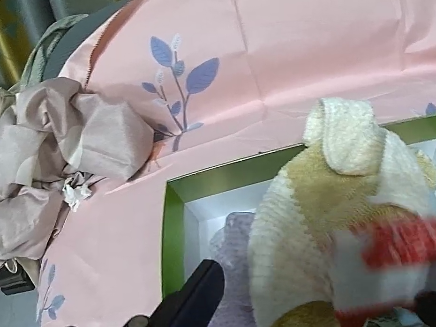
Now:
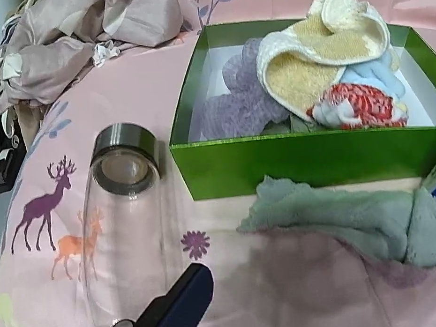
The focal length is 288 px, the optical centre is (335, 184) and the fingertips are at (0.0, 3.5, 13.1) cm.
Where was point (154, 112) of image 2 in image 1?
[146, 297]
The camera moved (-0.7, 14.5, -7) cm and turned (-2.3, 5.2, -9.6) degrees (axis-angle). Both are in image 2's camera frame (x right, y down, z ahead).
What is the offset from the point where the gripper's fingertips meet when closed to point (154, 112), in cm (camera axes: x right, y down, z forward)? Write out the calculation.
Match in image 1: (146, 297)
Lens distortion: too large to triangulate
Depth ≈ 26.6 cm
Right of the camera ≈ -20.0 cm
Down from the camera ≈ -8.0 cm
From the fingertips = (right, down, depth) - fingertips = (-20.0, -8.0, 26.6) - (0.0, 3.5, 13.1) = (-20.0, -11.5, 13.5) cm
Between the fingers? no
